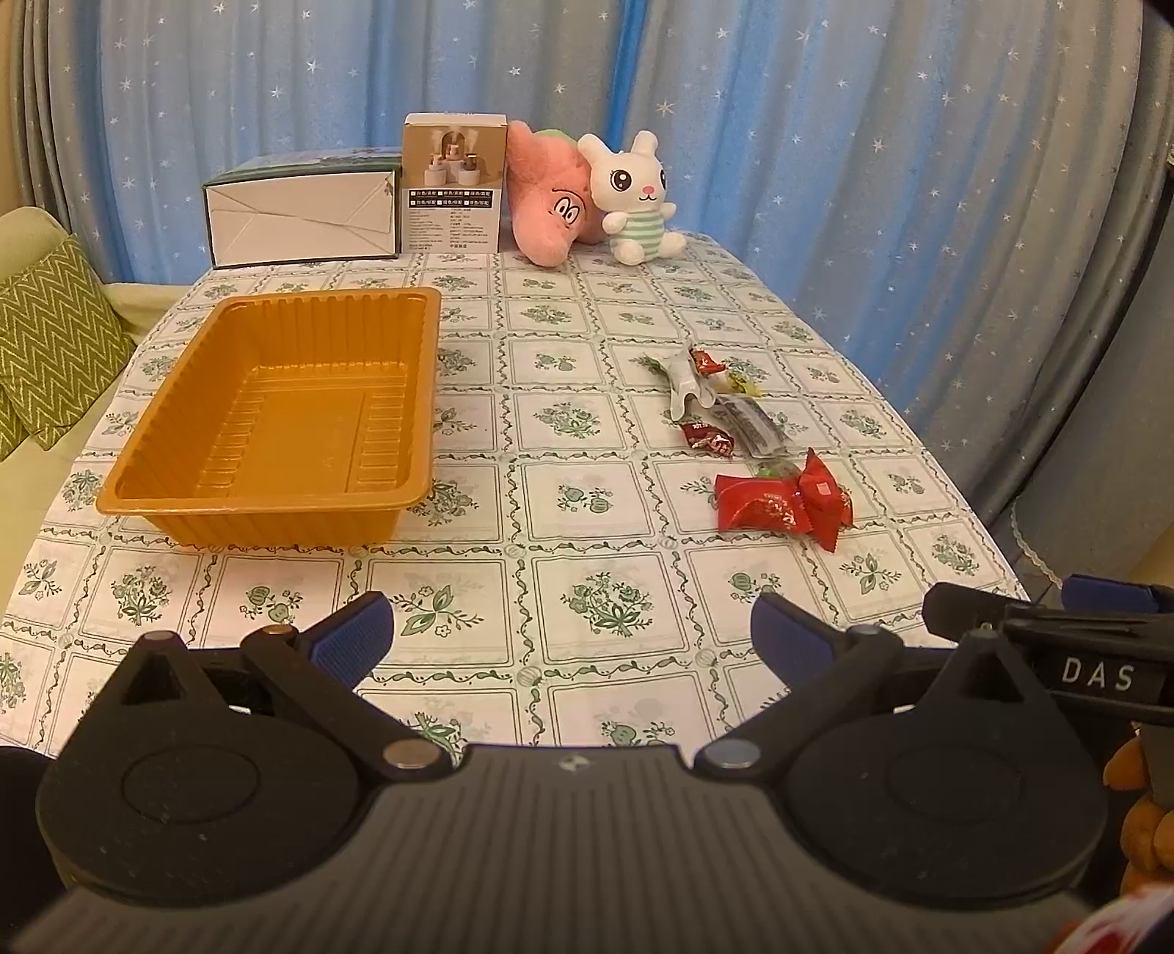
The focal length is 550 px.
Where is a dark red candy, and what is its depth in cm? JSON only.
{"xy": [706, 439], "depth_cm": 42.9}
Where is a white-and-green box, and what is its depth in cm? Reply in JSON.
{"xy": [301, 209], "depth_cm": 59.3}
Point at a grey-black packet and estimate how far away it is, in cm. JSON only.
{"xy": [756, 425], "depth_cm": 44.0}
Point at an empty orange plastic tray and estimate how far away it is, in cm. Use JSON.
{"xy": [184, 470], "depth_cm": 32.7}
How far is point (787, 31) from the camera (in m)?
0.676
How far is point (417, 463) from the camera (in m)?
0.297
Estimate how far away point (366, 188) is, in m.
0.597
